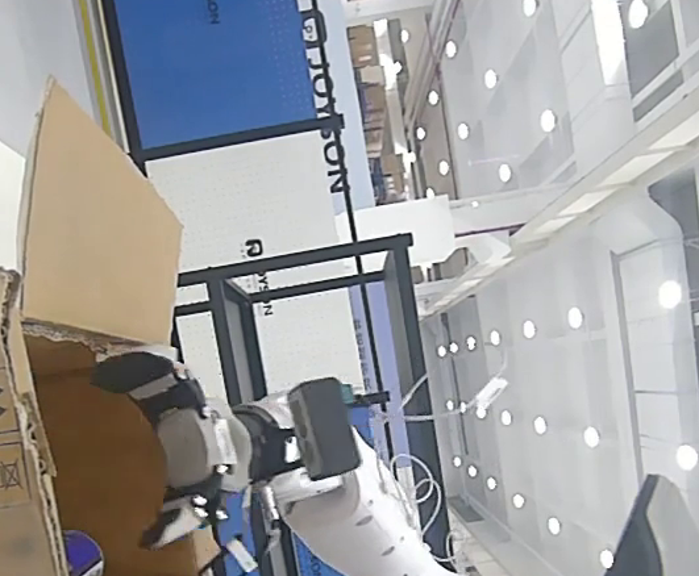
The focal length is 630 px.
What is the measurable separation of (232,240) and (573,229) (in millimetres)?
4030

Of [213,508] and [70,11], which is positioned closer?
[213,508]

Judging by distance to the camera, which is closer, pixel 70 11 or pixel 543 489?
pixel 70 11

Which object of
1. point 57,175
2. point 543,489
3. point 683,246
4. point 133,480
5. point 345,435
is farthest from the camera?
point 543,489

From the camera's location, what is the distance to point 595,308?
5958mm

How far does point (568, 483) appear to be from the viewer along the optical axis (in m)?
6.187

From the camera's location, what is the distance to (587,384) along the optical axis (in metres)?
6.035

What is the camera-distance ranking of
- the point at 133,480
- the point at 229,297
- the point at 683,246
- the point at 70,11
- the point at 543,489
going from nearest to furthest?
the point at 133,480 → the point at 229,297 → the point at 70,11 → the point at 683,246 → the point at 543,489

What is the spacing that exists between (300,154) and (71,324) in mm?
3067

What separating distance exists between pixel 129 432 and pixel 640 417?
5667 millimetres

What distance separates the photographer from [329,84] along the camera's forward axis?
11.278ft

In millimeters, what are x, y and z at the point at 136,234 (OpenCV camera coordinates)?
(-158, -39, 487)

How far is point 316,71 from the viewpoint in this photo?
3447 mm

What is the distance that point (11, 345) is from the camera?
311 millimetres

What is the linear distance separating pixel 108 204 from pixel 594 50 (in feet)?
18.180

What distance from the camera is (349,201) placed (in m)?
3.253

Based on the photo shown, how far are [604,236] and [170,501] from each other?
6.038m

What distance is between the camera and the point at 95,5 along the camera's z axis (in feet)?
11.507

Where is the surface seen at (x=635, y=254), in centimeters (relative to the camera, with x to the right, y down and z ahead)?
(245.5, -28.4, 566.9)

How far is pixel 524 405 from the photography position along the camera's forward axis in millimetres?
6747

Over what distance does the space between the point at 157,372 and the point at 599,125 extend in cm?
555.0

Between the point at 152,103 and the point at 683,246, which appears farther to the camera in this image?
the point at 683,246

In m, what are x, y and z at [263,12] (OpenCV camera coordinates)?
(-0.424, -1.327, 3.494)
